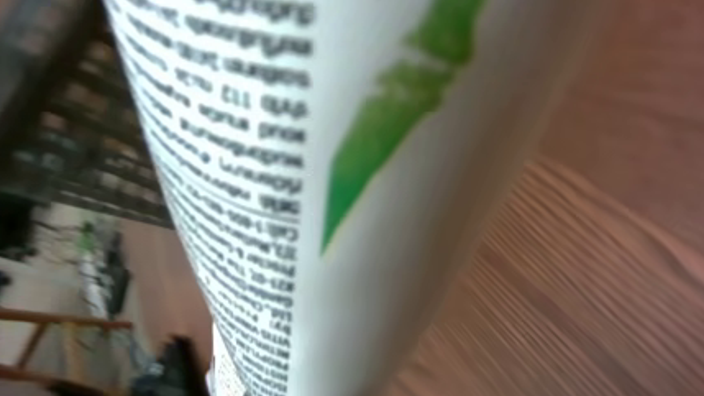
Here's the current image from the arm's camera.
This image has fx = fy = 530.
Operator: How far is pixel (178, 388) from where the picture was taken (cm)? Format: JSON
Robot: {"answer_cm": 49.8}
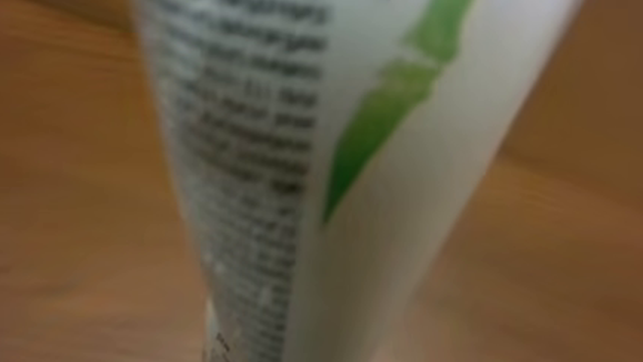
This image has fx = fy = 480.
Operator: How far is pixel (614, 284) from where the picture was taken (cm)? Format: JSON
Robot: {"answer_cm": 43.1}
